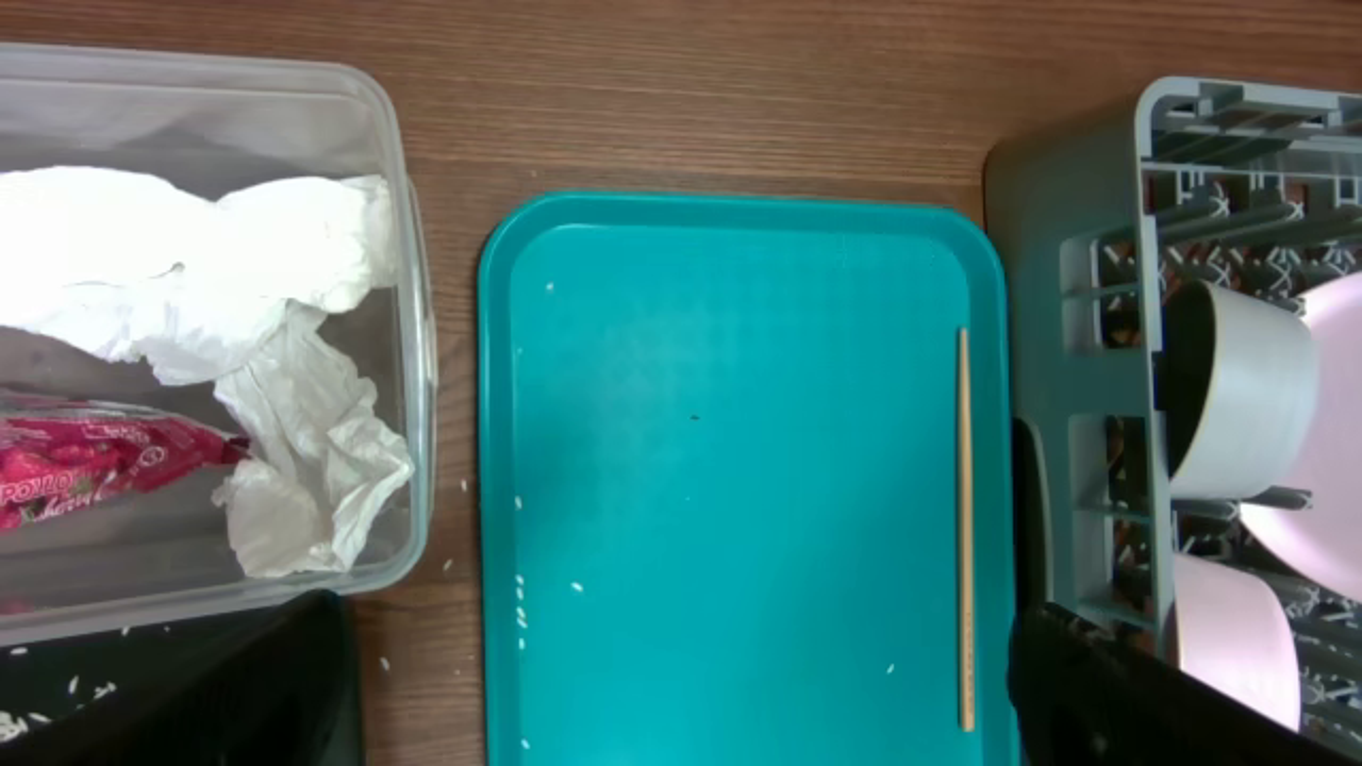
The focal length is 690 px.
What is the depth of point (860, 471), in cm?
40.2
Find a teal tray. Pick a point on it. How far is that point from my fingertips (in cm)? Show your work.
Where the fingertips would meet: at (676, 630), depth: about 9.5 cm
Teal tray: at (716, 386), depth: about 38.2 cm
Ahead = object depth - fingertip depth = 38.2 - 9.5 = 28.7 cm
Right of the fingertips: about 1.9 cm
Down from the fingertips: about -3.3 cm
Distance = sqrt(ahead^2 + right^2 + down^2) = sqrt(28.7^2 + 1.9^2 + (-3.3)^2) = 29.0 cm
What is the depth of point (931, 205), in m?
0.424
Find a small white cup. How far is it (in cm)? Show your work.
Pixel: (1237, 371)
Edge pixels: (1237, 294), (1237, 496)
Apparent span = 496 - 294 = 202 px
Actual span: about 10.0 cm
Distance from the camera = focal length * actual span / apparent span = 690 * 10.0 / 202 = 34.2 cm
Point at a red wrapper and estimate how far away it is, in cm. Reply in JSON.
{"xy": [88, 450], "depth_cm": 24.2}
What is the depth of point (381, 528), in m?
0.241
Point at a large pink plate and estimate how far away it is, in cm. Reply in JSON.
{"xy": [1311, 539], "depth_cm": 38.4}
